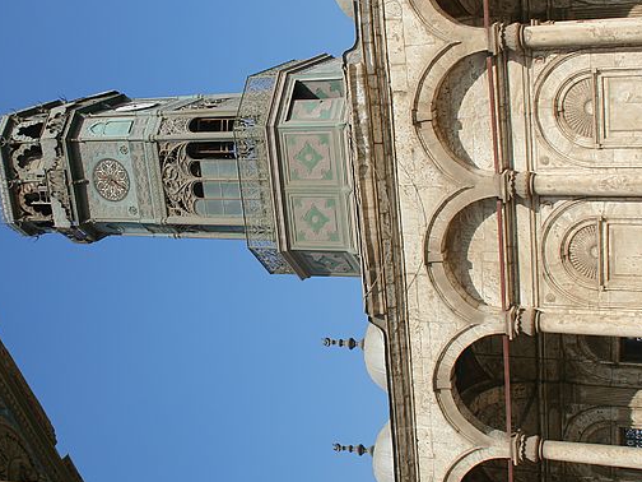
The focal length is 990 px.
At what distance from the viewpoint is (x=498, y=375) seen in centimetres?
1931

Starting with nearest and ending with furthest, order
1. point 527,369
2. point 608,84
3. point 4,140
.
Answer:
point 608,84, point 527,369, point 4,140

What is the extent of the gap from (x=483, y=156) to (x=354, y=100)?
2284 mm

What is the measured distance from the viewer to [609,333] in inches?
619

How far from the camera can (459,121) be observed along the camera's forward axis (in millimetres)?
16056

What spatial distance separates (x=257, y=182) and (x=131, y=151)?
3707 mm

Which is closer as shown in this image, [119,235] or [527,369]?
[527,369]

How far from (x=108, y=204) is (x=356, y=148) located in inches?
318

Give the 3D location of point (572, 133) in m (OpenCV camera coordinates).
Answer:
(3.97, -1.70, 15.56)

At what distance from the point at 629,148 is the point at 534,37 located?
2.27 m

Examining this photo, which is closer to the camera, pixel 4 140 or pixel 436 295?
pixel 436 295

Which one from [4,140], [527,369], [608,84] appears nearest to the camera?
[608,84]

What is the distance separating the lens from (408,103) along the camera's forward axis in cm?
1579

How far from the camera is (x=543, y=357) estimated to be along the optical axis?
19157 mm

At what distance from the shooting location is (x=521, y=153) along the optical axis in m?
15.9

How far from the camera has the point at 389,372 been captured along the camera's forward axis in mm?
16919

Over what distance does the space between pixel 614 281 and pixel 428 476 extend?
15.3 feet

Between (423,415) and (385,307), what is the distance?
203cm

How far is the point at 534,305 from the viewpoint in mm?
16425

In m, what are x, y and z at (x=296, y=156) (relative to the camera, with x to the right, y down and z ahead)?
(-0.46, -1.58, 18.45)

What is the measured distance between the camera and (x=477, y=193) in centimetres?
1588

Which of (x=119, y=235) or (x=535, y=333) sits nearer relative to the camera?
(x=535, y=333)

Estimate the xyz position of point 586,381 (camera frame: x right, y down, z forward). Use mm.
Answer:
(5107, 2701, 19087)
